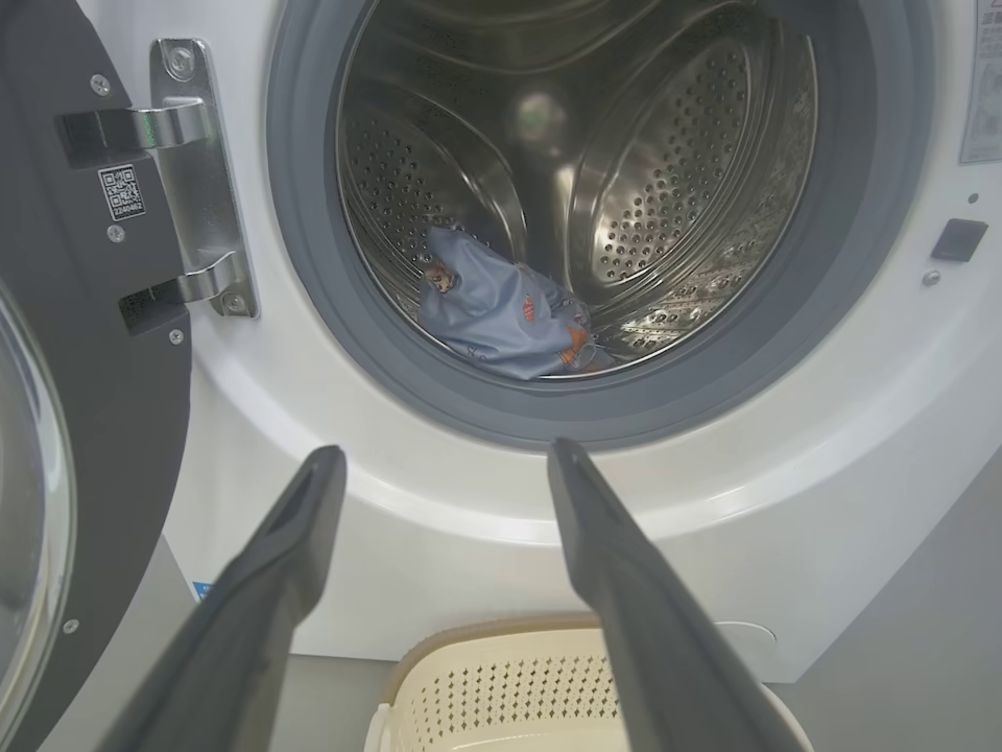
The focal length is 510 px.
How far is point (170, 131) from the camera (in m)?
0.213
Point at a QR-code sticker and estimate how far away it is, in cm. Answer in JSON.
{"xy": [121, 193], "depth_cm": 19.8}
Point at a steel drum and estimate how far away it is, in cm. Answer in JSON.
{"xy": [681, 178], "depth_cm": 53.5}
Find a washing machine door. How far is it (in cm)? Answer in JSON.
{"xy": [105, 439], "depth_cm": 22.0}
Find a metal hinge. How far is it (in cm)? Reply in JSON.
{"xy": [196, 178], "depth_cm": 24.1}
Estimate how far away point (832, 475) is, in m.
0.321
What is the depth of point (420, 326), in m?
0.356
